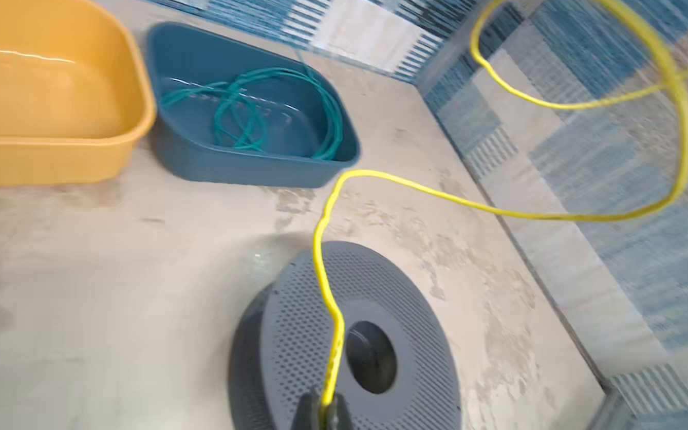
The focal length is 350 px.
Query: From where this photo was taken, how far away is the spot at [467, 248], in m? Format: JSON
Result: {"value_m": 0.610}
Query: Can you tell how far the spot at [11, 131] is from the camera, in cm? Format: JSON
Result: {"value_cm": 26.7}
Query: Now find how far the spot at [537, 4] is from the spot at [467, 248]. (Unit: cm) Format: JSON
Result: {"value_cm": 50.3}
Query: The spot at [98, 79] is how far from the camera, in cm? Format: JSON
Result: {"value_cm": 33.4}
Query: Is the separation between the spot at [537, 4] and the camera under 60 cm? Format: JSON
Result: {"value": false}
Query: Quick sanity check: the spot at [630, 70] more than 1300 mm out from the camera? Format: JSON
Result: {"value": false}
